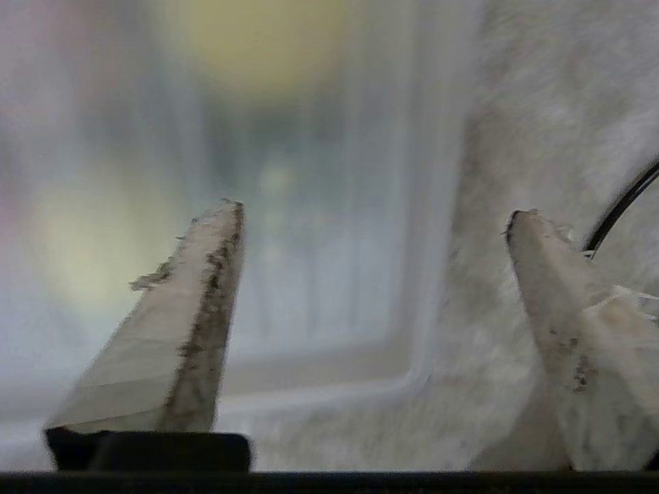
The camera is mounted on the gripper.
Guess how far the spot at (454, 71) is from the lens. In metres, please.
0.228
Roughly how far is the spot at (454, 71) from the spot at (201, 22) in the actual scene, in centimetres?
12.5
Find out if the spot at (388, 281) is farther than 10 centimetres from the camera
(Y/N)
Y
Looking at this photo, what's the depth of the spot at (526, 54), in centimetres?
23.0
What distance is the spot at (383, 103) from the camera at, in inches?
9.0
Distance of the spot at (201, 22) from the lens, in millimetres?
198
